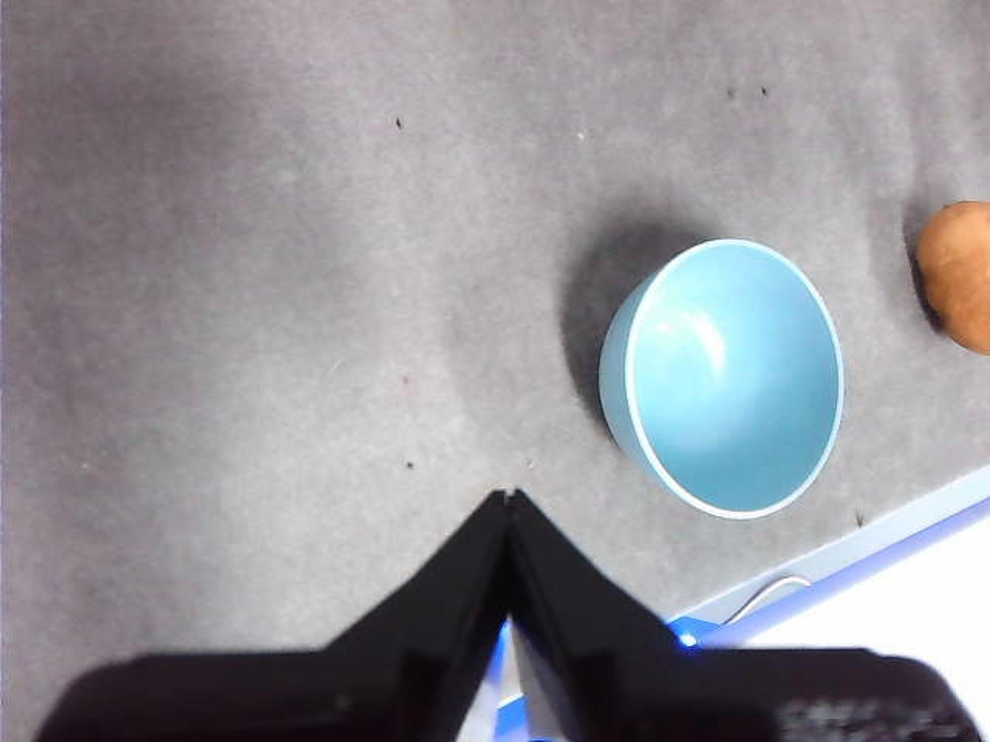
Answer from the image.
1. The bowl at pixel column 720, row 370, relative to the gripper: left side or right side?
right
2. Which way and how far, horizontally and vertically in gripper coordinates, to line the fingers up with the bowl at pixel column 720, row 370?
right: 11.1 cm, then down: 5.7 cm
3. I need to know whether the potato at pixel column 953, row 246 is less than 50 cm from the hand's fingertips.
yes
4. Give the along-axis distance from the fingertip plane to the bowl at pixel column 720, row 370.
24.0 cm
